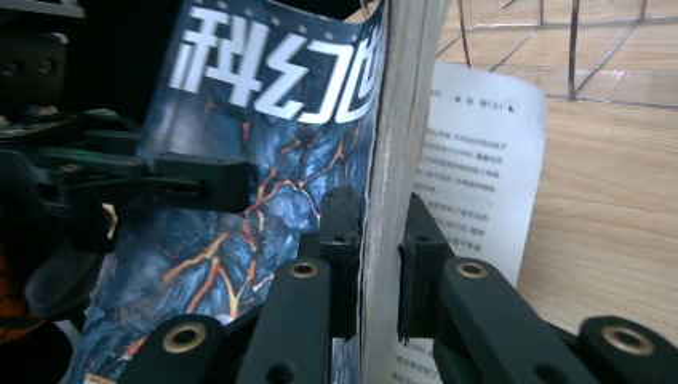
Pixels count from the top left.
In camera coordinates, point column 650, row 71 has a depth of 24cm.
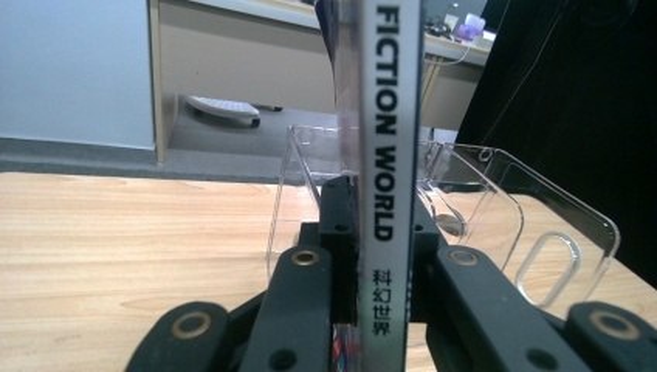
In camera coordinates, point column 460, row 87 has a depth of 163cm.
